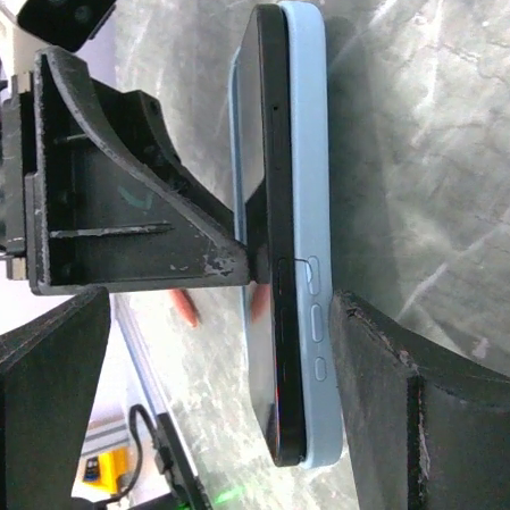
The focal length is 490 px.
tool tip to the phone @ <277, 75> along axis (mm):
48
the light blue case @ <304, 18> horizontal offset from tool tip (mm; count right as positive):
25
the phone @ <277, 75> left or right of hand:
right
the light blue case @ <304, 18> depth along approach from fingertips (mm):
60
